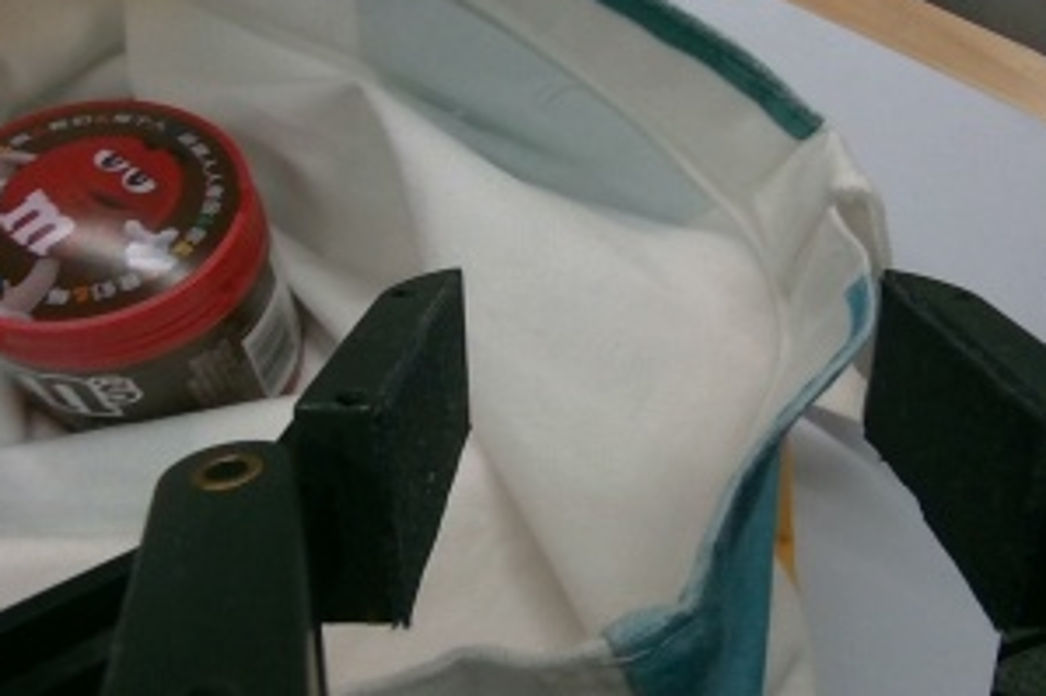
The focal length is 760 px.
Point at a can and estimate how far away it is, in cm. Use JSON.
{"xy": [92, 232], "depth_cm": 15.5}
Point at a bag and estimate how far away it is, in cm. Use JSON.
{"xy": [603, 187], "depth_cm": 20.0}
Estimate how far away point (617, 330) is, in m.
0.18
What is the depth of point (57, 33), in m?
0.23
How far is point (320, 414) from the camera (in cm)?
6.7
